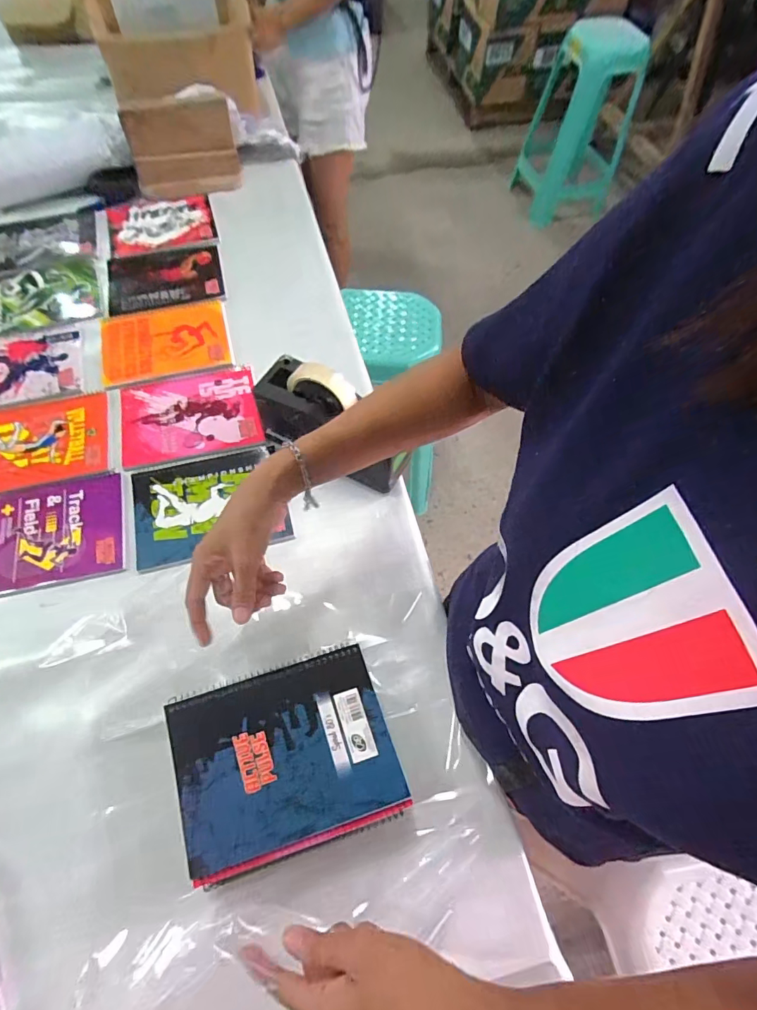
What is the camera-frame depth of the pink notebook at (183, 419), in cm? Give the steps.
Edge pixels: (121, 431), (256, 404)
Real span parallel to the image plane ≈ 20.2 cm
Span in the image = √((256 − 121)² + (431 − 404)²) = 138 px
Focal length ≈ 460 px
Distance = focal length × real span / span in the image = 460 × 20.2 / 138 = 67.3 cm
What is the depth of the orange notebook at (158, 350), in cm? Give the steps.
Edge pixels: (101, 355), (228, 332)
Real span parallel to the image plane ≈ 20.5 cm
Span in the image = √((228 − 101)² + (355 − 332)²) = 129 px
Distance = focal length × real span / span in the image = 460 × 20.5 / 129 = 73.1 cm
